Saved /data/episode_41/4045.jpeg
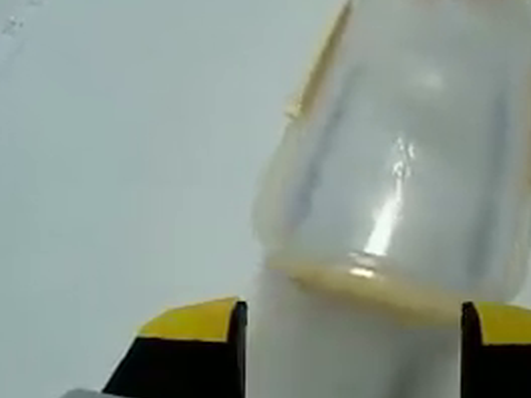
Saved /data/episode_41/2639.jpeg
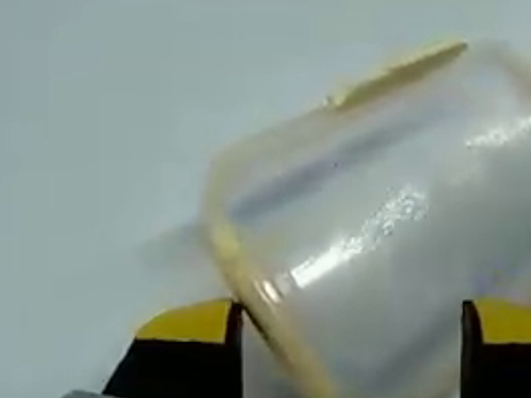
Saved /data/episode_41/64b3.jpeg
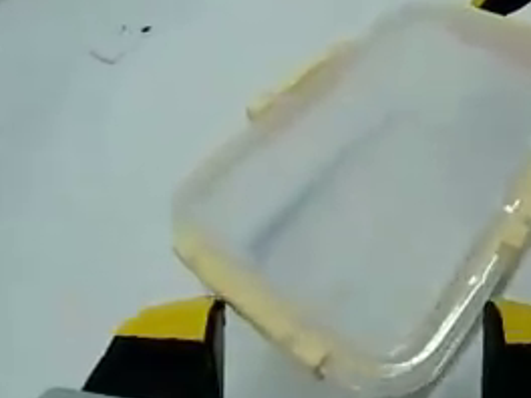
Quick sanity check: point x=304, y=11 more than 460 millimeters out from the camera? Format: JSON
{"value": false}
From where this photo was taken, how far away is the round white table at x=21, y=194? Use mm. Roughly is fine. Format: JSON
{"value_mm": 288}
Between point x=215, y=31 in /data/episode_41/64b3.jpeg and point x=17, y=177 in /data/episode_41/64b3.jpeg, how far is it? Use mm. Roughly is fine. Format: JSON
{"value_mm": 216}
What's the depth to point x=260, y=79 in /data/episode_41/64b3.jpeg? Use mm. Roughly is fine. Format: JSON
{"value_mm": 300}
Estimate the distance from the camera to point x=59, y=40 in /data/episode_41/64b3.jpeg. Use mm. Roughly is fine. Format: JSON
{"value_mm": 439}
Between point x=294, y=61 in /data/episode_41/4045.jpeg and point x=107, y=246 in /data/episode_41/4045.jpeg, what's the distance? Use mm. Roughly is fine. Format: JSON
{"value_mm": 169}
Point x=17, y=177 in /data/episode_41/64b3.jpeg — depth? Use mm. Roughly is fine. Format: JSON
{"value_mm": 301}
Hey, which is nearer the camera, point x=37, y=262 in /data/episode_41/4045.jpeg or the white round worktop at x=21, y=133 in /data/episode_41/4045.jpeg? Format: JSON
{"value": "point x=37, y=262 in /data/episode_41/4045.jpeg"}
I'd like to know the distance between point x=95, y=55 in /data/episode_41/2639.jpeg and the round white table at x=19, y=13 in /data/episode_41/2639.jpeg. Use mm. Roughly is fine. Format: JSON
{"value_mm": 69}
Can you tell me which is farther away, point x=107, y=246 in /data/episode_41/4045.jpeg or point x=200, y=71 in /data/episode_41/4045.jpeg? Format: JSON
{"value": "point x=200, y=71 in /data/episode_41/4045.jpeg"}
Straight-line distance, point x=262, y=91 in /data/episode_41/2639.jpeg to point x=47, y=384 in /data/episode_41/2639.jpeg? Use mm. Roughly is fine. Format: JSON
{"value_mm": 186}
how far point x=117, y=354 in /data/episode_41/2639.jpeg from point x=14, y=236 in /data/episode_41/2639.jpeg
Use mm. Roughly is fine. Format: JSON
{"value_mm": 71}
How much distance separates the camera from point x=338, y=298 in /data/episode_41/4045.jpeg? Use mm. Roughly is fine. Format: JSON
{"value_mm": 212}
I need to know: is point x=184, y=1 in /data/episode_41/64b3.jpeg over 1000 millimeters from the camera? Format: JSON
{"value": false}
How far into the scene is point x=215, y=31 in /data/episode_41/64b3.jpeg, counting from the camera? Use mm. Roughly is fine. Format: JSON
{"value_mm": 358}
